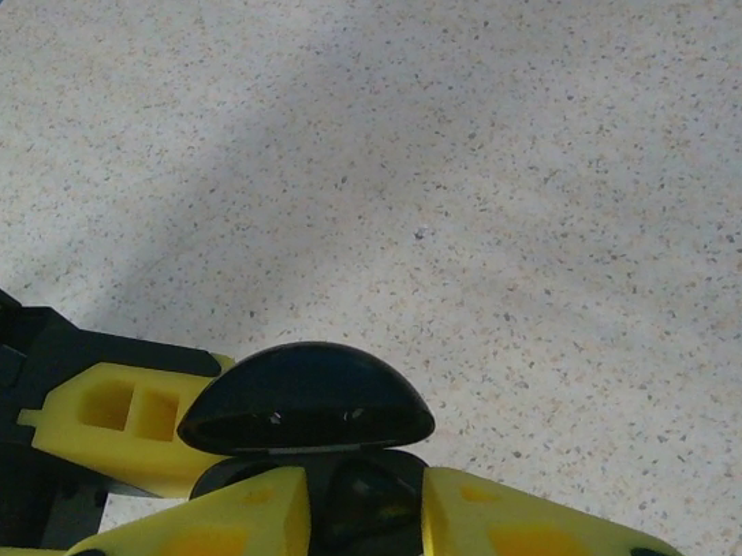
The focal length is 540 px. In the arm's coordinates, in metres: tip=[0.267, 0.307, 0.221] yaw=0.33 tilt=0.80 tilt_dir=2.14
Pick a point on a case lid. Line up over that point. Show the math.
Case lid: pixel (302, 395)
Going straight down, the gripper lands at: (365, 493)
Offset right in the image ~ -0.008 m
Offset up in the image ~ 0.017 m
Image right, in the arm's axes = (cos(yaw), sin(yaw)) = (cos(0.33), sin(0.33)) = (0.946, 0.324)
Image up, in the arm's axes = (-sin(yaw), cos(yaw)) = (-0.324, 0.946)
Move = offset right * image right + offset up * image up = -0.008 * (0.946, 0.324) + 0.017 * (-0.324, 0.946) = (-0.013, 0.013) m
Goal = tip + move = (0.267, 0.307) + (-0.013, 0.013) = (0.254, 0.320) m
Distance to move = sqrt((-0.013)**2 + 0.013**2) = 0.018 m
Lined up to begin with (within 0.02 m)? 0.018 < 0.02, so yes
